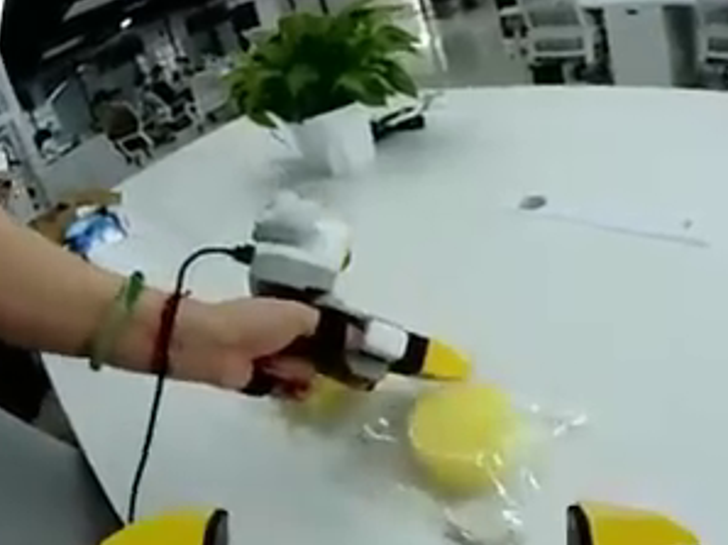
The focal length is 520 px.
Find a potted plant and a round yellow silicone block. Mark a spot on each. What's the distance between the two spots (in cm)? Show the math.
Potted plant: at (326, 69), depth ≈ 84.6 cm
Round yellow silicone block: at (460, 424), depth ≈ 34.3 cm
Difference in the image plane ≈ 50.5 cm
Depth difference = 84.6 − 34.3 = 50.3 cm
Straight-line distance = √(difference in the image plane² + depth difference²) = √(50.5² + 50.3²) = 71.3 cm
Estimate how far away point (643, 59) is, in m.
2.702
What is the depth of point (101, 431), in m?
0.509
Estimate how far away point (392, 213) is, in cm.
76.3
